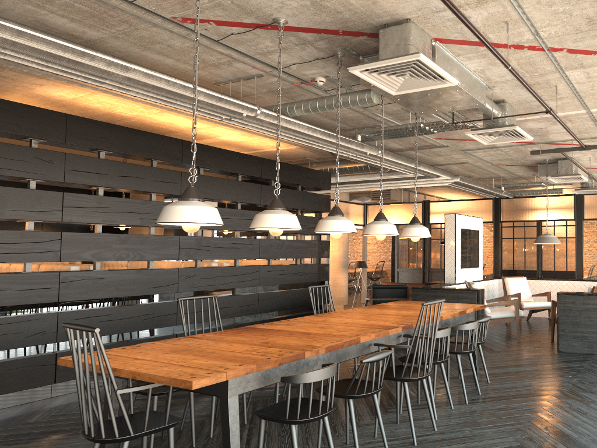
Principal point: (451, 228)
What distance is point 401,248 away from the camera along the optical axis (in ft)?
46.5

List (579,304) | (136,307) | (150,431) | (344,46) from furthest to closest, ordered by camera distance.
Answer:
(579,304), (136,307), (344,46), (150,431)

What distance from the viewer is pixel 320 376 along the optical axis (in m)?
2.75

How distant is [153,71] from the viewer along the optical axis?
3.74 meters

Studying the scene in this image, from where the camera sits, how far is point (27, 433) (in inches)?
147

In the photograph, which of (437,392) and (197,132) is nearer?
(437,392)

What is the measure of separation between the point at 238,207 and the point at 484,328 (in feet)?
12.7

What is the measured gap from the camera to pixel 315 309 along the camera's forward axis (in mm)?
5242

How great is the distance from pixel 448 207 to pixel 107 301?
8.21m

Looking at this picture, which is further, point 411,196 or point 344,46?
point 411,196

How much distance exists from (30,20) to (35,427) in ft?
10.3

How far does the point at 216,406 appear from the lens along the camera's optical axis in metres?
4.07

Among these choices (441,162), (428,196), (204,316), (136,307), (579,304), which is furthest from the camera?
(428,196)

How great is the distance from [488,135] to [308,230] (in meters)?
3.68

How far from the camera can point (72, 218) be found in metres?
4.78

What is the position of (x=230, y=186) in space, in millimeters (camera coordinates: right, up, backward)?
(-2948, 557, -6445)

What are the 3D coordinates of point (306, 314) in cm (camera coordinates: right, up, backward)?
(-231, -135, -770)

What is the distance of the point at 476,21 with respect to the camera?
11.8ft

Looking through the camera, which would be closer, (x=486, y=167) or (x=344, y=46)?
(x=344, y=46)

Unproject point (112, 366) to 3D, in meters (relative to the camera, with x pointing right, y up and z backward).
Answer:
(-1.79, -0.73, -2.56)

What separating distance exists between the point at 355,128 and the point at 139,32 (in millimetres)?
3109

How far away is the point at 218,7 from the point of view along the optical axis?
3393mm

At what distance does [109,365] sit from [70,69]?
2.46 m
